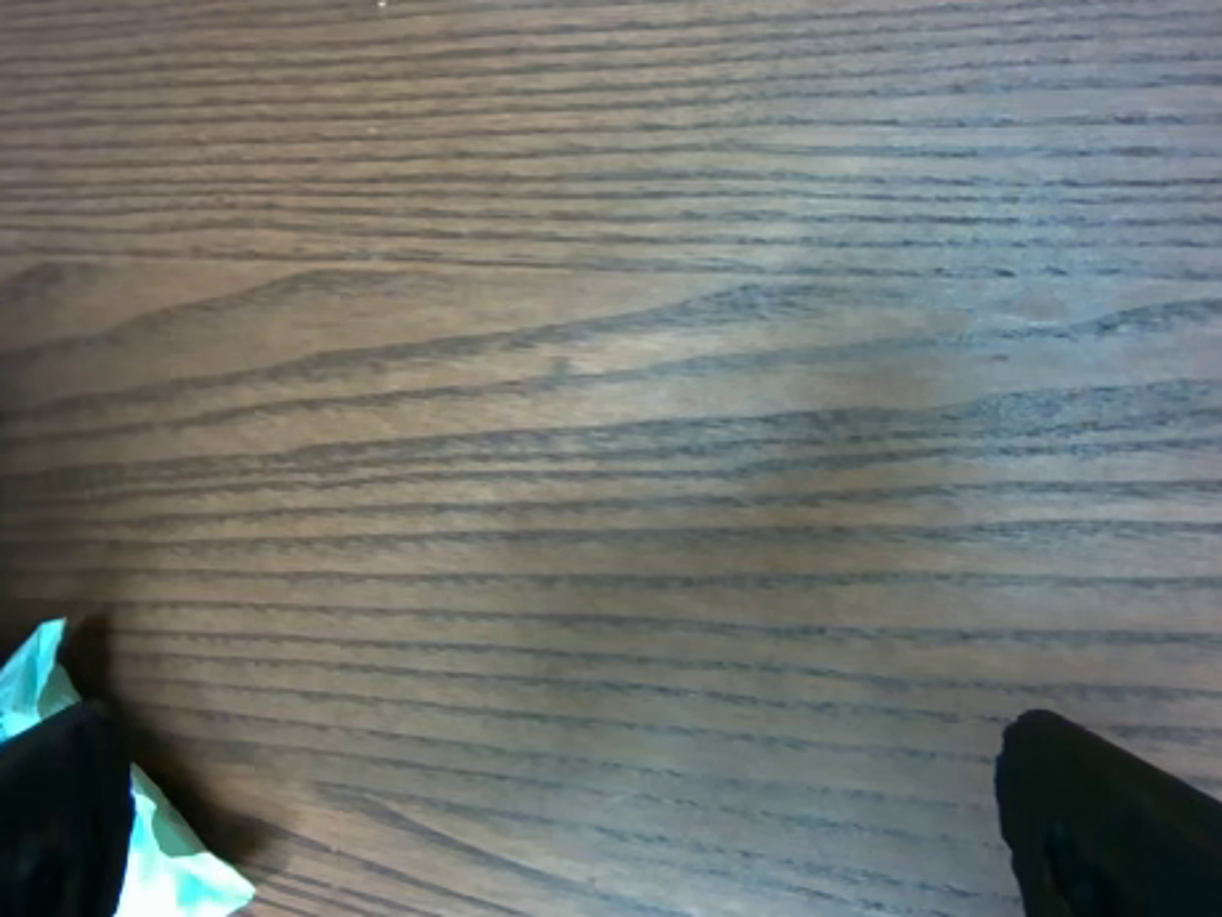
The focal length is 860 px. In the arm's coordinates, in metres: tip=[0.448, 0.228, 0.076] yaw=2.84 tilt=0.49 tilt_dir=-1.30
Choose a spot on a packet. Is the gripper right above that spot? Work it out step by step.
Packet: at (179, 881)
Where the gripper would land: (700, 599)
Offset right in the picture ≈ -0.120 m
Offset up in the picture ≈ -0.072 m
Picture right, in the arm's axes = (cos(yaw), sin(yaw)) = (cos(2.84), sin(2.84)) = (-0.955, 0.297)
Picture up, in the arm's axes = (-sin(yaw), cos(yaw)) = (-0.297, -0.955)
Move = offset right * picture right + offset up * picture up = -0.120 * (-0.955, 0.297) + (-0.072) * (-0.297, -0.955) = (0.136, 0.033) m
Goal = tip + move = (0.448, 0.228) + (0.136, 0.033) = (0.584, 0.261) m
Distance to move = sqrt(0.136^2 + 0.033^2) = 0.140 m
Lined up (within 0.02 m)? 0.140 >= 0.02, so no
